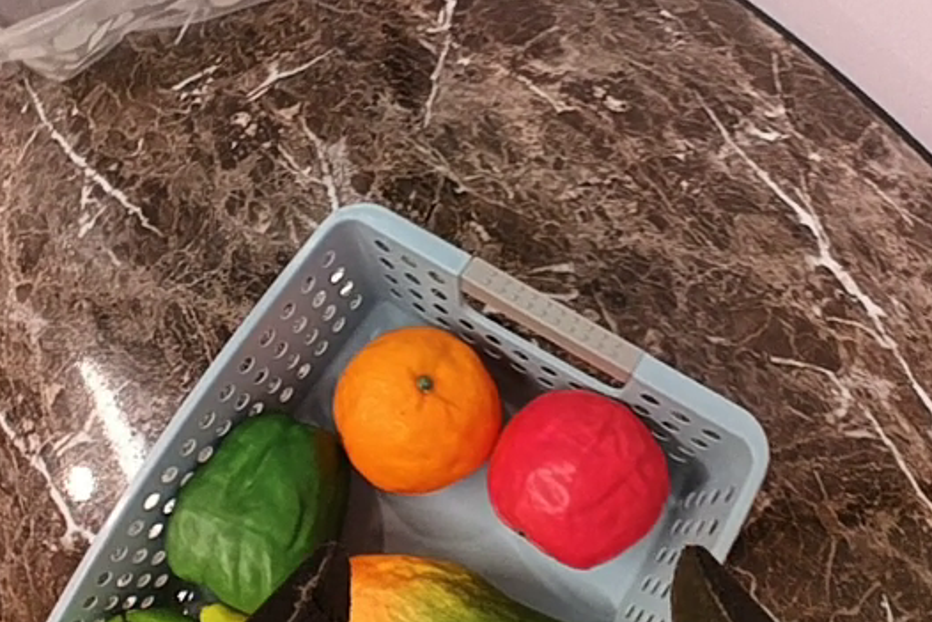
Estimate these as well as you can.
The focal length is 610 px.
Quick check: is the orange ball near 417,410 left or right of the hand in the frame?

left

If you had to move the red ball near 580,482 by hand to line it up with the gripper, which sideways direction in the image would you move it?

left

